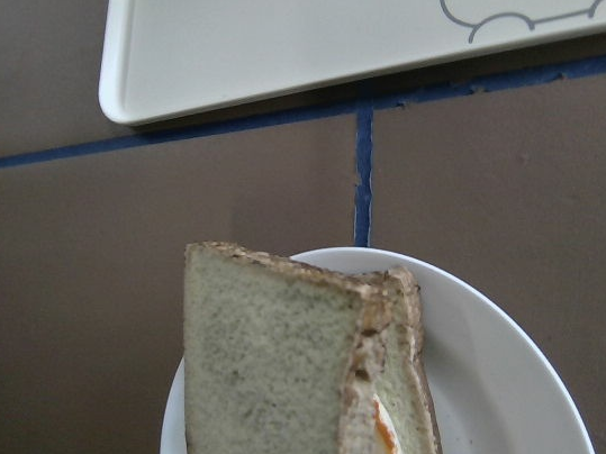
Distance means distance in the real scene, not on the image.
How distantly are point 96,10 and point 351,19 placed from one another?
23.8cm

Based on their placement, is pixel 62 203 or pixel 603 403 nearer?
pixel 603 403

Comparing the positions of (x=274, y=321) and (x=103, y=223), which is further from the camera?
(x=103, y=223)

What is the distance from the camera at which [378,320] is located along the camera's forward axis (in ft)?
0.487

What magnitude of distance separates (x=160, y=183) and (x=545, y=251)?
24.0cm

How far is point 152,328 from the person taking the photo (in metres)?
0.332

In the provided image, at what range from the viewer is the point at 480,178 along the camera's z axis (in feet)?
0.840

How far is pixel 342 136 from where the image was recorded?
29.5 centimetres

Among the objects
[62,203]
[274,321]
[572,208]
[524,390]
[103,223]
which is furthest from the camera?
[62,203]

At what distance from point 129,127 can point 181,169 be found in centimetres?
6.5

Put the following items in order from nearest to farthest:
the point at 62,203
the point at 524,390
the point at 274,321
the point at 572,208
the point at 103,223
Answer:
the point at 274,321 < the point at 524,390 < the point at 572,208 < the point at 103,223 < the point at 62,203

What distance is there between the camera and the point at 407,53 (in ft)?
0.930

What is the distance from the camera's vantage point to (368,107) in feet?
0.953

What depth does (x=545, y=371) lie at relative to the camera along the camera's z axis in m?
0.200

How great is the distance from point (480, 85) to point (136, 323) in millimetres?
251

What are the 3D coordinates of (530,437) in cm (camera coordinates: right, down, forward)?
(8.9, 8.2, 20.7)

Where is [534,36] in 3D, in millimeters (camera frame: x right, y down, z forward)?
(109, -90, 245)

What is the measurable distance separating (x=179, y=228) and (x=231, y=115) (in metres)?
0.081

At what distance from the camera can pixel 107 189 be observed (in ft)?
1.232

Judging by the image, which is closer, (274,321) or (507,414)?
(274,321)

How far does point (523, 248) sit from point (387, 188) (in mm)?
73

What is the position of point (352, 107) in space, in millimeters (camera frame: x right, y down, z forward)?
(28, -68, 295)

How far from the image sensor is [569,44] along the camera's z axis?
248mm
